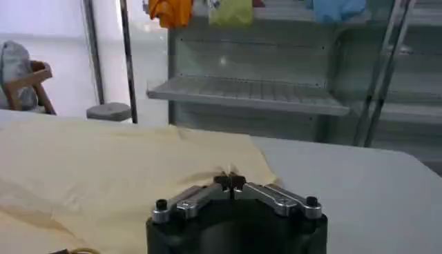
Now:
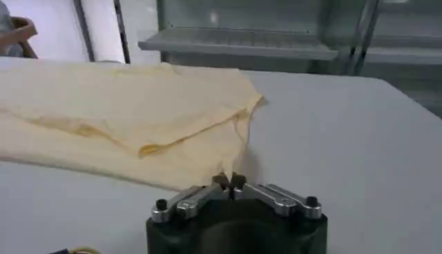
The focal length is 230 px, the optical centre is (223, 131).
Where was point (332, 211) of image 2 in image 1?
out of view
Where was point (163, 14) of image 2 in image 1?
[174, 63]
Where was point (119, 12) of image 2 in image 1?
[129, 60]
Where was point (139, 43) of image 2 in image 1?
[148, 91]
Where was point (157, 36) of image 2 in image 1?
[166, 85]
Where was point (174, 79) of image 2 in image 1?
[177, 145]
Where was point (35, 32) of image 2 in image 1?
[50, 76]
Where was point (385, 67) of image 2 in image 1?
[399, 122]
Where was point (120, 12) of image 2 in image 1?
[130, 60]
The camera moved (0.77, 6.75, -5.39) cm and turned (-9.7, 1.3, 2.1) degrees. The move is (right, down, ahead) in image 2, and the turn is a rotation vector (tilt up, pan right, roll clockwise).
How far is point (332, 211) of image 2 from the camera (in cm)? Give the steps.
Match in image 1: out of view, so can't triangulate
Depth ≈ 20.5 cm
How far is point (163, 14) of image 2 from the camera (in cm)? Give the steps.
Match in image 1: (174, 63)
Lens distortion: small
With the camera's turn undone = (174, 63) rotated by (9.7, -1.3, -2.1) degrees = (162, 20)
Disparity in y = 20 − 14 = 6 px, too small to triangulate
Depth ≈ 133.2 cm
